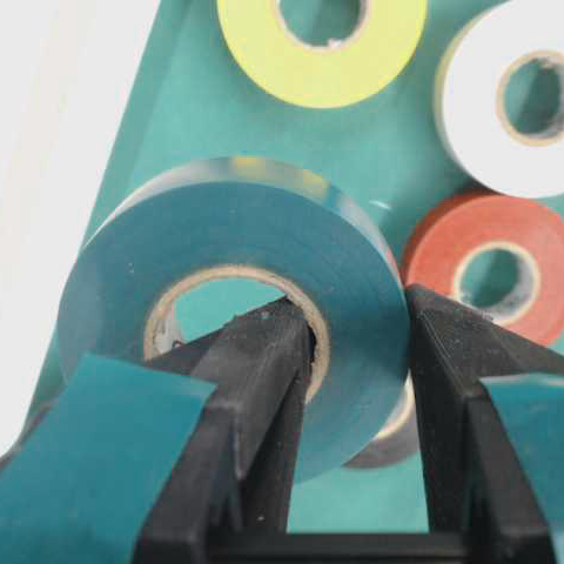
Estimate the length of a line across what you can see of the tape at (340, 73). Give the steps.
True span: about 6.6 cm
Edge pixels: (233, 54), (411, 54)
Span in pixels = 411 - 233 = 178 px
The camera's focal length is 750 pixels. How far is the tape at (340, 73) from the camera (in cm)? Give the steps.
Depth = focal length * true span / span in pixels = 750 * 6.6 / 178 = 27.8 cm
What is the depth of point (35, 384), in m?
0.305
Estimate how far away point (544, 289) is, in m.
0.312
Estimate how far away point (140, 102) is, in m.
0.289
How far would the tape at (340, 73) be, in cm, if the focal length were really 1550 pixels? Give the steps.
Depth = focal length * true span / span in pixels = 1550 * 6.6 / 178 = 57.5 cm
